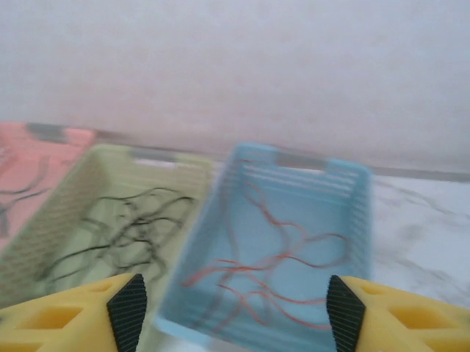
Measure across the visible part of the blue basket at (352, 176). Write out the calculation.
Physical size ≈ 20.8 cm
Edges: (194, 232), (369, 271)
Size in the image = sqrt((369 - 194)^2 + (271 - 232)^2) = 179 px
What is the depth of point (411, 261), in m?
0.41
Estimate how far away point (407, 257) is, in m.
0.41
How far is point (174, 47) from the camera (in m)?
0.44
